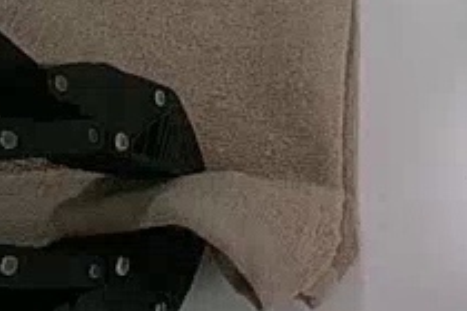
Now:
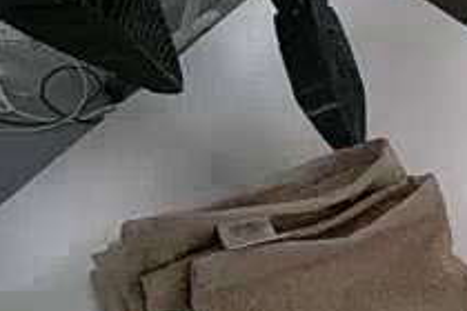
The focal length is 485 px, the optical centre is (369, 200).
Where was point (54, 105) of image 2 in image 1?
out of view
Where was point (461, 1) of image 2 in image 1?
out of view
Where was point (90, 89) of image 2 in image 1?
out of view
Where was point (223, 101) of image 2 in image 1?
out of view
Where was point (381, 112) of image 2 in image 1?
out of view
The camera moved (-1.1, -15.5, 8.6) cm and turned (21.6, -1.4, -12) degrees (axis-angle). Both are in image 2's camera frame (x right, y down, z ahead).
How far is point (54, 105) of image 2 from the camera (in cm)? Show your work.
Same point in image 1: out of view, so can't triangulate
Depth: about 134.0 cm
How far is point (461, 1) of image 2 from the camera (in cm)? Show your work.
Same point in image 1: out of view, so can't triangulate
Depth: about 188.2 cm
